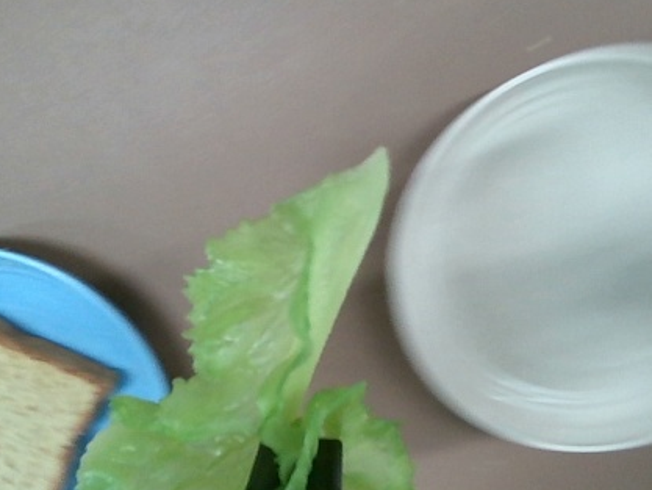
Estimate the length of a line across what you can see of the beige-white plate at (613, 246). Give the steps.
Actual span ≈ 20.8 cm
Edge pixels: (591, 49), (627, 448)
Apparent span = √((627 − 591)² + (448 − 49)²) = 401 px
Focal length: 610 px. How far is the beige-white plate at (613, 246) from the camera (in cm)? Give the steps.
Depth = focal length × actual span / apparent span = 610 × 20.8 / 401 = 31.6 cm
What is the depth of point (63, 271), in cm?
31.6
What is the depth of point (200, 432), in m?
0.15
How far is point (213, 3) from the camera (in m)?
0.30
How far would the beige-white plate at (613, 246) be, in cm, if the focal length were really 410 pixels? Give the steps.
Depth = focal length × actual span / apparent span = 410 × 20.8 / 401 = 21.3 cm
